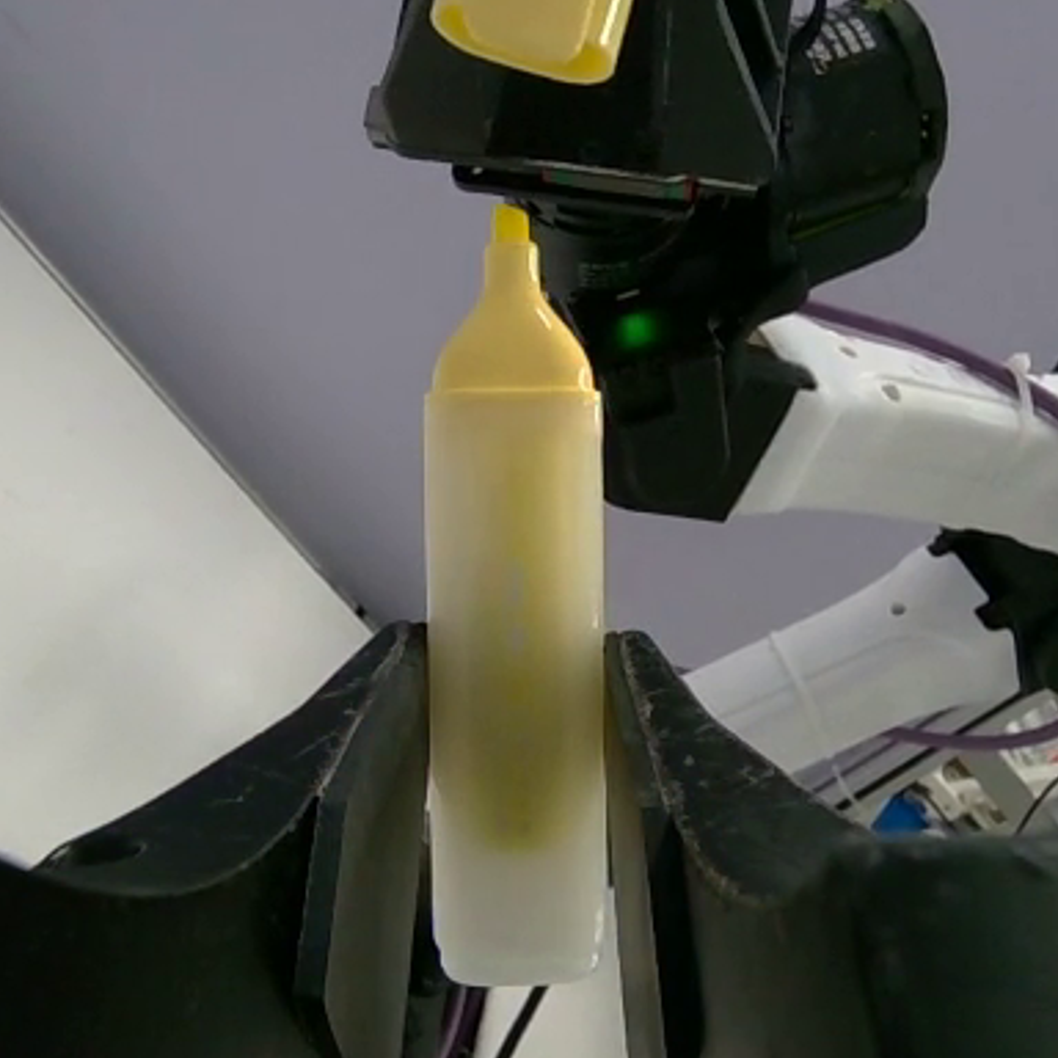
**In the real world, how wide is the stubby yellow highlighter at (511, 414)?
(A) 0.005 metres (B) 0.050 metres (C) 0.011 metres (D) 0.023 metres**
D

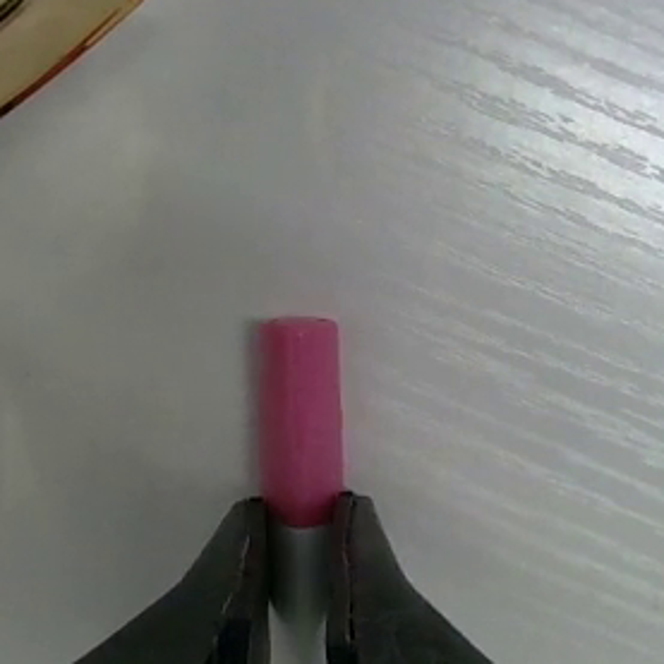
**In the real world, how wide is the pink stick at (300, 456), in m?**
0.013 metres

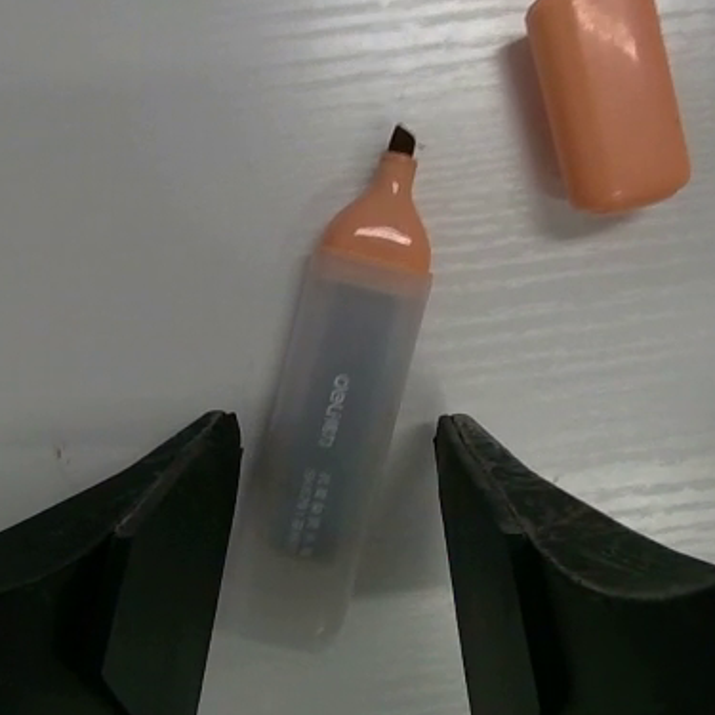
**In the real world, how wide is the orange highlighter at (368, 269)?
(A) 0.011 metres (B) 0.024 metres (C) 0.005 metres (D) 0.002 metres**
B

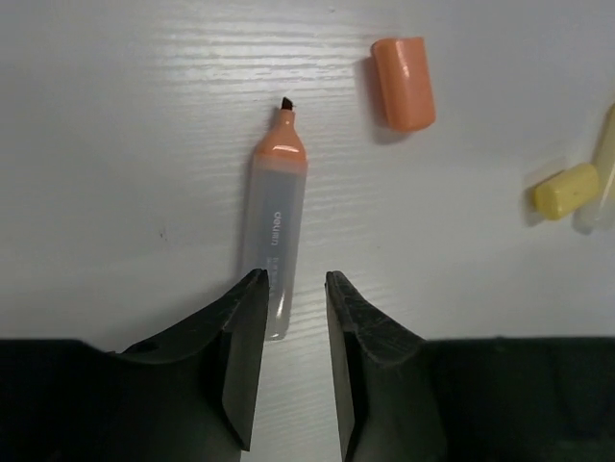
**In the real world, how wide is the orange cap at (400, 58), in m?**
0.022 metres

